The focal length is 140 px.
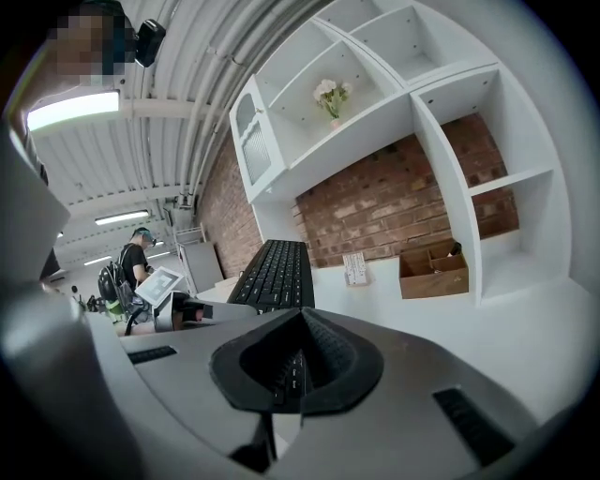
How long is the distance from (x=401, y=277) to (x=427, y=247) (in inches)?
5.61

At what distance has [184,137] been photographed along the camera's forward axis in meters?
1.456

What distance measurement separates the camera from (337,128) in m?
0.320

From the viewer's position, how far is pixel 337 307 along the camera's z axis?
491mm

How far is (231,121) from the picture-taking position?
26.12 inches

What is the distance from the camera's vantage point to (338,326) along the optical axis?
78mm

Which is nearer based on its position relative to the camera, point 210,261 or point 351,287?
point 351,287

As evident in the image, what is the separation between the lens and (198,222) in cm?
323.8

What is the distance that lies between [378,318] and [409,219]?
1.340 feet

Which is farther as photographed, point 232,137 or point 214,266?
point 214,266

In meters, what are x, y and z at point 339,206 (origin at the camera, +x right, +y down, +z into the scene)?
(0.198, -0.165, 0.700)

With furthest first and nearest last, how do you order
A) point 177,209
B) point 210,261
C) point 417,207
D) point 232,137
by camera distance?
point 177,209, point 210,261, point 232,137, point 417,207

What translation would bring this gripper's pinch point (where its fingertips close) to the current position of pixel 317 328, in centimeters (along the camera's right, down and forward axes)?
(1.8, 0.7, -2.1)

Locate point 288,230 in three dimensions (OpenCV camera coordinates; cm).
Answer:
(-7.0, -4.9, 77.5)

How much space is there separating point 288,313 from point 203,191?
3.196 meters

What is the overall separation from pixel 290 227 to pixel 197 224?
386.4 centimetres

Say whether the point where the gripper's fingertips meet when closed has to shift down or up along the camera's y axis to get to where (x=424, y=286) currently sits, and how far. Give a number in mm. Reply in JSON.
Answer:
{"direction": "down", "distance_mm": 78}

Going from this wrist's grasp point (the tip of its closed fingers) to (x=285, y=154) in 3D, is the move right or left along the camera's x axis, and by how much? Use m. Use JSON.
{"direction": "left", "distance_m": 0.049}

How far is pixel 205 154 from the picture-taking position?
1560mm

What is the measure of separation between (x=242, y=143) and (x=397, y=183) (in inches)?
29.45

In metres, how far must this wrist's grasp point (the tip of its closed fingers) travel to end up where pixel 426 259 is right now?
0.491

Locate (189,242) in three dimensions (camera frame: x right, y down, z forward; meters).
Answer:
(-2.491, 0.074, 2.701)

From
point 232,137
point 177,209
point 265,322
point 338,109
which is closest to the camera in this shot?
point 265,322

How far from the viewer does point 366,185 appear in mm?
589

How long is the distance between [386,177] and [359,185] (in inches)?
5.00

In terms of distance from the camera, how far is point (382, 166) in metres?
0.519
